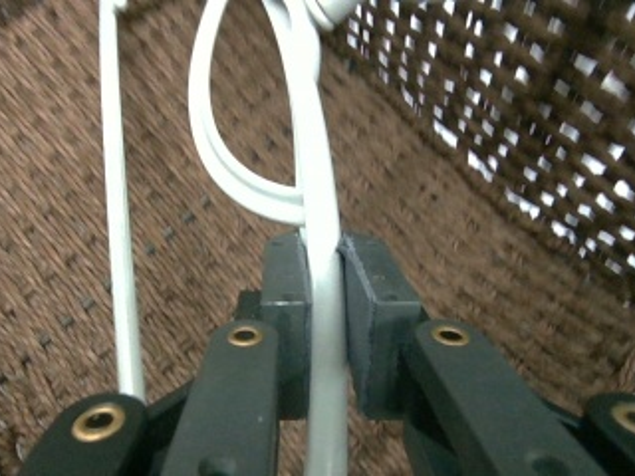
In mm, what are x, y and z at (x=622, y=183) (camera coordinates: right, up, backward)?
(110, 20, -163)

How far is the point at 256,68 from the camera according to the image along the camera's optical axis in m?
0.24

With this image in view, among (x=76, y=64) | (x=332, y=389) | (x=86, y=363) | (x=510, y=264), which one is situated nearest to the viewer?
(x=332, y=389)

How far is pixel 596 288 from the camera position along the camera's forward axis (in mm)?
201

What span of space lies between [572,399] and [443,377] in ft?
0.53

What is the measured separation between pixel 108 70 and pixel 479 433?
0.801ft

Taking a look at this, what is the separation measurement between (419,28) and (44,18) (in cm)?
21.1

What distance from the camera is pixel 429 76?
20.0 centimetres

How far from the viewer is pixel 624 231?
176 mm

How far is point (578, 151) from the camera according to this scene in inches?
6.63

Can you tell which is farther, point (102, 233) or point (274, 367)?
point (102, 233)

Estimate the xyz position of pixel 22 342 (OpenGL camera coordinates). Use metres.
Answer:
(-0.132, -0.047, -0.182)

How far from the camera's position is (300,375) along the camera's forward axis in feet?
0.27

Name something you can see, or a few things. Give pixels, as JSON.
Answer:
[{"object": "coat hanger", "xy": [312, 179]}]

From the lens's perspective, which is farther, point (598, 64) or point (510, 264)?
point (510, 264)

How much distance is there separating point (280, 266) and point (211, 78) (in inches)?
6.90

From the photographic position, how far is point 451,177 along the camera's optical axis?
0.22 meters

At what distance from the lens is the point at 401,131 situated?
0.23 meters
